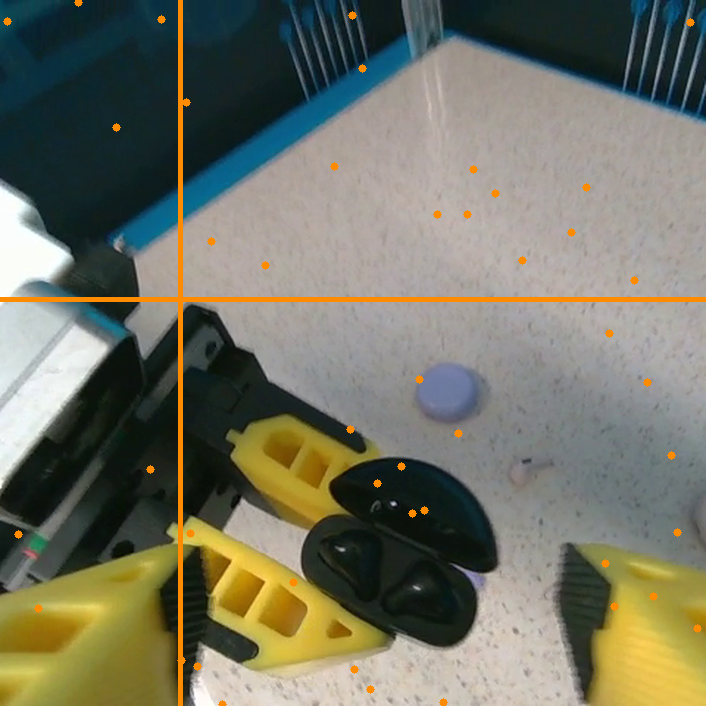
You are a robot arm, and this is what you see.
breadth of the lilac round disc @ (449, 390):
5.3 cm.
